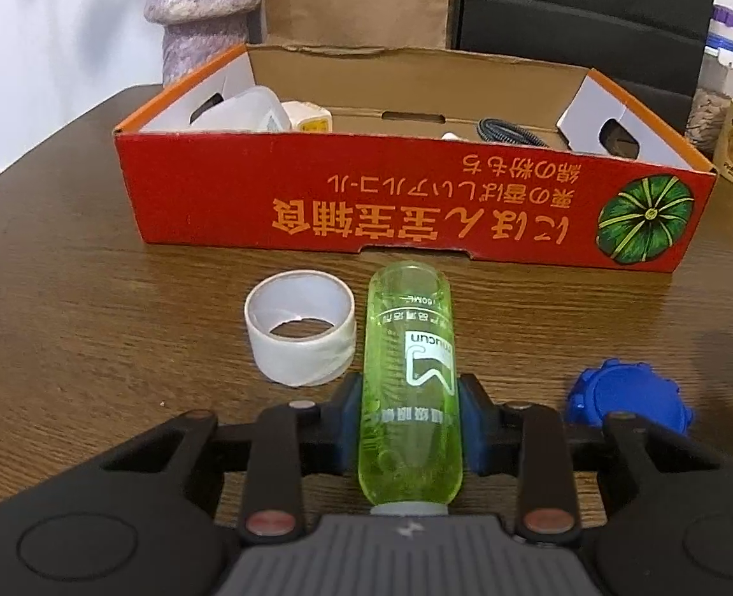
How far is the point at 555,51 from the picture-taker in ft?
1.258

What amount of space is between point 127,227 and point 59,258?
0.050 m

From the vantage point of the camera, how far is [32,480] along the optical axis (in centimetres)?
14.4

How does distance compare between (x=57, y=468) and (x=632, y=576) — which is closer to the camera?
(x=632, y=576)

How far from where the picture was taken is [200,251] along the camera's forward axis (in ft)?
0.844

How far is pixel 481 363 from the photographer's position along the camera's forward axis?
198mm

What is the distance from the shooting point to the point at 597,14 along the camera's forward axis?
0.351 meters

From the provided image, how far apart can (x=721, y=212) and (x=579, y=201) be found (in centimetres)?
21.2

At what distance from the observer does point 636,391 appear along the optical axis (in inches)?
6.31

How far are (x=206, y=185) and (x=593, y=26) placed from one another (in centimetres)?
37.8

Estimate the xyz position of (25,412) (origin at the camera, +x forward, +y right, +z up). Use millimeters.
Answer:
(168, -153, -53)

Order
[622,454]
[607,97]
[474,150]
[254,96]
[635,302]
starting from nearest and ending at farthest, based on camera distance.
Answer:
[622,454], [474,150], [635,302], [254,96], [607,97]

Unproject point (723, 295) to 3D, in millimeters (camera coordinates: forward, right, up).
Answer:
(232, 218, -2)

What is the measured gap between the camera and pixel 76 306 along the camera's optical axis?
0.723 ft

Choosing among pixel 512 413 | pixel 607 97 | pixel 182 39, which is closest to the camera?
pixel 512 413

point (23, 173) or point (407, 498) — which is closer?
point (407, 498)

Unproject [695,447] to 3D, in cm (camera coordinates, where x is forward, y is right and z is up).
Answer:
(7.4, 6.4, -3.1)

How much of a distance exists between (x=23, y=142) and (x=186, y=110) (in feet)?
2.144

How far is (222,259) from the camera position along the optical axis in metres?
0.252

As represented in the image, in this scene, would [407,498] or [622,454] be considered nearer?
[622,454]

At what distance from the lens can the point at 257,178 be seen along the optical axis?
22.6 cm

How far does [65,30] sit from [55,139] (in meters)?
0.292

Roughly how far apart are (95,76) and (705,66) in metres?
0.805
